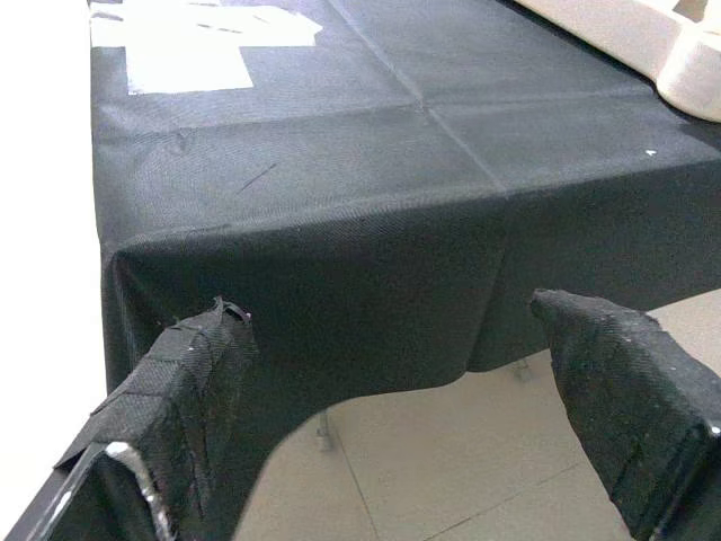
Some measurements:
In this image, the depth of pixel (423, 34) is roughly 33 cm.
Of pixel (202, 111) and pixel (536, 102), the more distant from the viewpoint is pixel (536, 102).
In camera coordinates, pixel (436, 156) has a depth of 23 cm.
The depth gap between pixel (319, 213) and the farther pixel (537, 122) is 8 cm.
